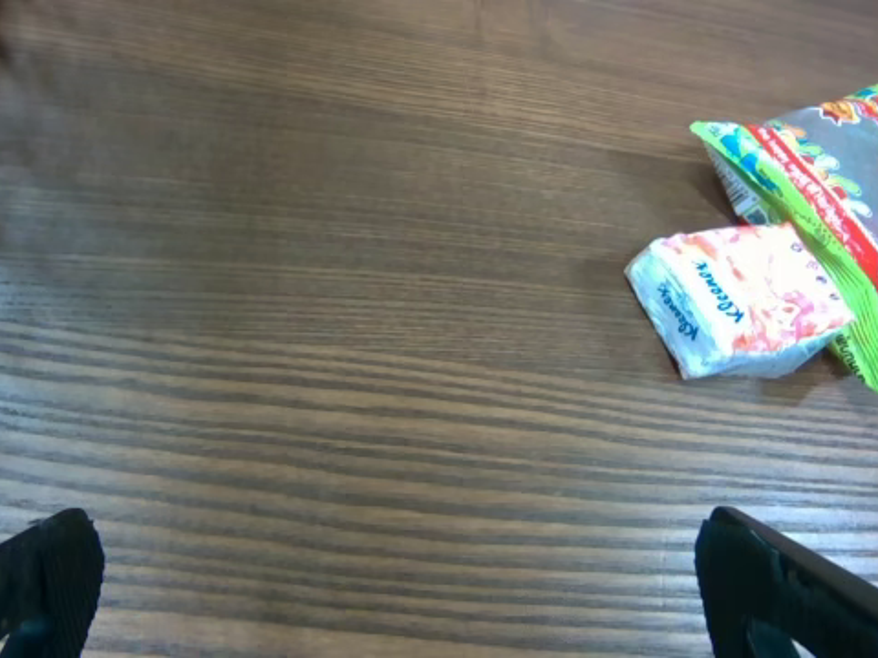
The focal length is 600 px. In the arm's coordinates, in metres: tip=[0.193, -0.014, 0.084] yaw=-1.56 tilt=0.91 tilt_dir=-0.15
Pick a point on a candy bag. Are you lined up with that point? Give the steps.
Candy bag: pixel (840, 170)
Spot straight below the gripper: (338, 571)
Gap right in the image ~ 0.204 m
Gap up in the image ~ 0.161 m
Image right, in the arm's axes = (cos(yaw), sin(yaw)) = (cos(-1.56), sin(-1.56)) = (0.011, -1.000)
Image up, in the arm's axes = (-sin(yaw), cos(yaw)) = (1.000, 0.011)
Move = gap right * image right + gap up * image up = 0.204 * (0.011, -1.000) + 0.161 * (1.000, 0.011) = (0.163, -0.202) m
New position = tip + move = (0.193, -0.014) + (0.163, -0.202) = (0.356, -0.216) m
Length of the move = sqrt(0.163**2 + (-0.202)**2) = 0.260 m
Lined up (within 0.02 m)? 0.260 >= 0.02, so no
